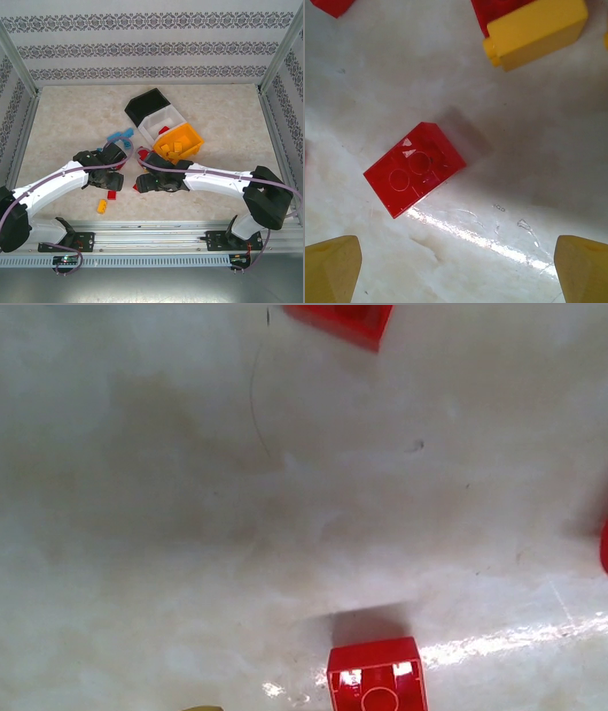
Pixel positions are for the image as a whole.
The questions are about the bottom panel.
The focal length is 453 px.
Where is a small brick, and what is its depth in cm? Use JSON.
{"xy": [379, 694], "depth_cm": 15.4}
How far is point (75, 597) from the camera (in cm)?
17.0
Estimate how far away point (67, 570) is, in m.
0.167
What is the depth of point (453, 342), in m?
0.149
